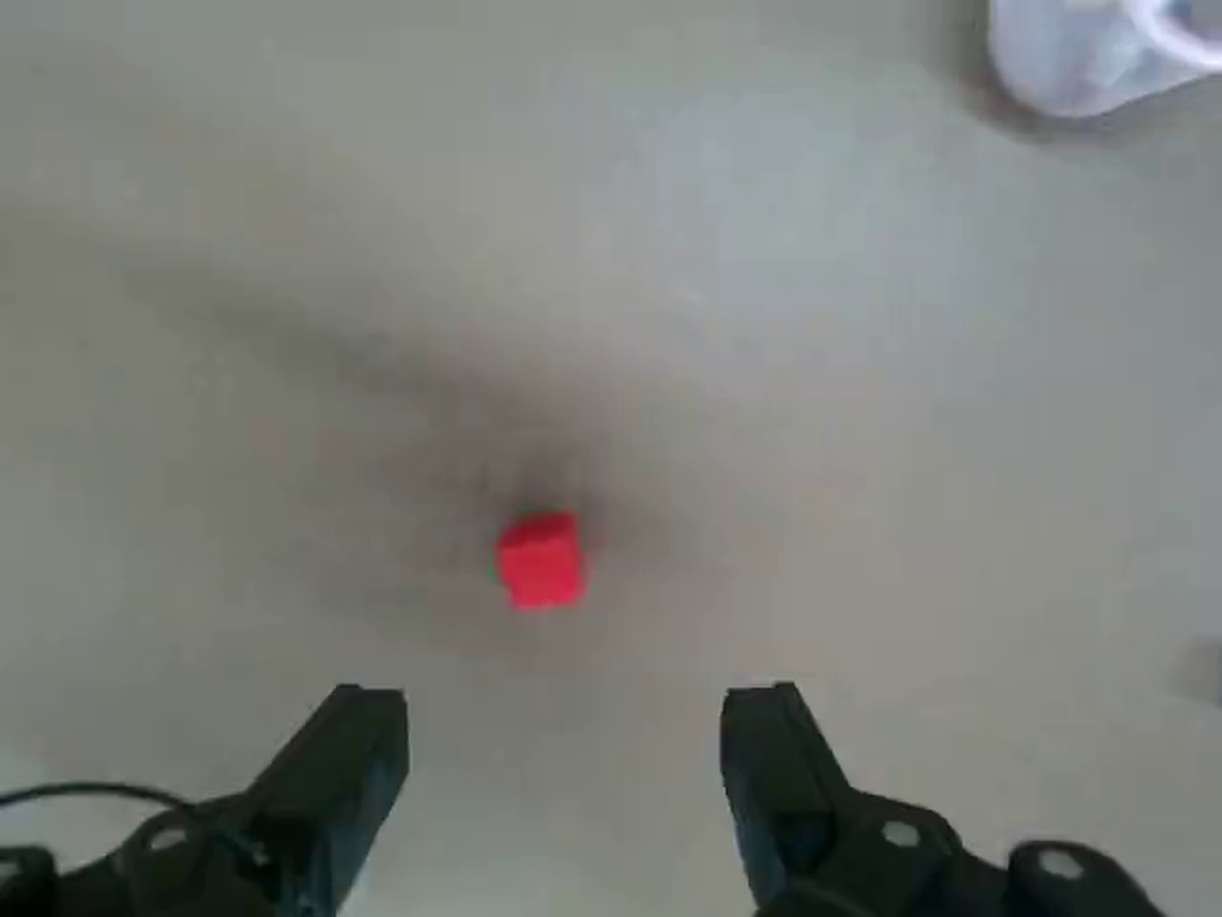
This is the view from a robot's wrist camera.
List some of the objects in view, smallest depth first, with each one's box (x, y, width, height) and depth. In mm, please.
- clear plastic container: [989, 0, 233, 118], 301 mm
- red cube: [498, 512, 88, 99], 353 mm

